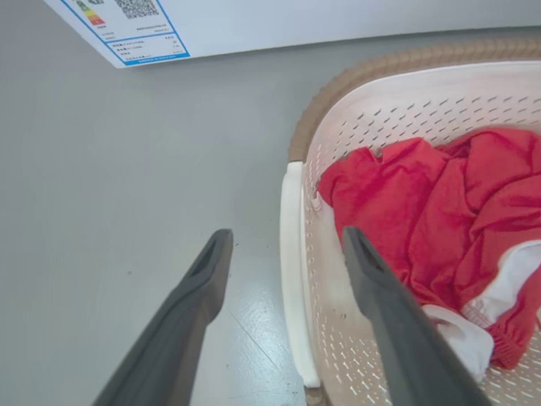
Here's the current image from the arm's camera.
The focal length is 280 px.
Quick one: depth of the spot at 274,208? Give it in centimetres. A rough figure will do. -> 29 cm
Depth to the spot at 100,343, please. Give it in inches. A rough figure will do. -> 12 in
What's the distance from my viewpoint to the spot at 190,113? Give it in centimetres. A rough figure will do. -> 31 cm
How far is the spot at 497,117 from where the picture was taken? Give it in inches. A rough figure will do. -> 8 in
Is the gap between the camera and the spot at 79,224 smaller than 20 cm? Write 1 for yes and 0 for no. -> 0
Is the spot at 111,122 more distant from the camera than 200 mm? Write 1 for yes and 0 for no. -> 1
